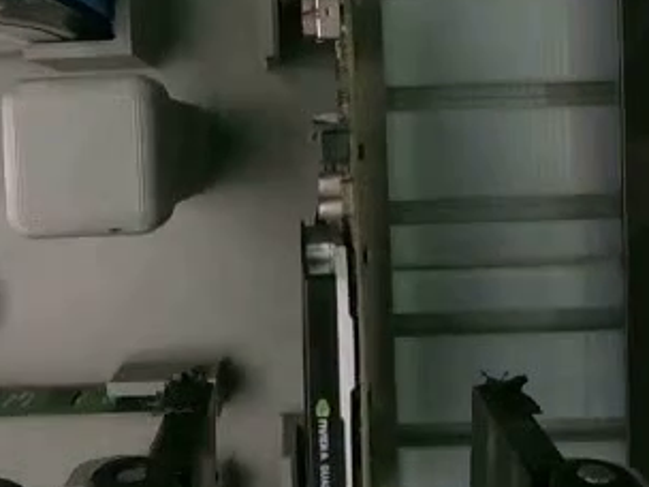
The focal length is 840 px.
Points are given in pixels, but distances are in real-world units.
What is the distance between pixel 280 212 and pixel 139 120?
0.475 feet

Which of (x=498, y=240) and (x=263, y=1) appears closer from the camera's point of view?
(x=263, y=1)

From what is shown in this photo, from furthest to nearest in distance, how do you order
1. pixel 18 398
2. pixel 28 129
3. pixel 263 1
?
pixel 18 398 > pixel 263 1 > pixel 28 129

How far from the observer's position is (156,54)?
278 mm

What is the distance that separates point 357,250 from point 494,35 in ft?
0.38

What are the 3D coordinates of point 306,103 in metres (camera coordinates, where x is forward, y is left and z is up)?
(0.286, 0.006, 0.048)

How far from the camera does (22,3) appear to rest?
192 millimetres

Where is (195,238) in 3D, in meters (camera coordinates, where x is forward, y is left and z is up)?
(0.292, 0.045, 0.002)

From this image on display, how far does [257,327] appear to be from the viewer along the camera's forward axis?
0.973ft

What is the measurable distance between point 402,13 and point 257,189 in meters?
0.08

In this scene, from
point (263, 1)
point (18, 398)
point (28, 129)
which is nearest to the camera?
point (28, 129)

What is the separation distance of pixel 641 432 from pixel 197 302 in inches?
6.16

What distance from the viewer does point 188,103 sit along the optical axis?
28.5 cm

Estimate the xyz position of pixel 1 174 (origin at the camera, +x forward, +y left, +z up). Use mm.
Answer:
(287, 112, 24)

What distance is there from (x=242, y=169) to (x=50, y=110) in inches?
5.64

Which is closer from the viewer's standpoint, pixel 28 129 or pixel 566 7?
pixel 28 129

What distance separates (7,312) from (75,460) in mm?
57

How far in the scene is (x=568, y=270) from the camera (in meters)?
0.30

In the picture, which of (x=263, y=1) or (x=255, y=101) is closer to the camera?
(x=263, y=1)

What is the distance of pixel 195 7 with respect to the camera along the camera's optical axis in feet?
0.93

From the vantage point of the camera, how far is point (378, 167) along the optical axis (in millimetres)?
283

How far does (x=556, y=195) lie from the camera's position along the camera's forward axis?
297 mm

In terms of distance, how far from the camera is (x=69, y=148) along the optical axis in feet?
0.49
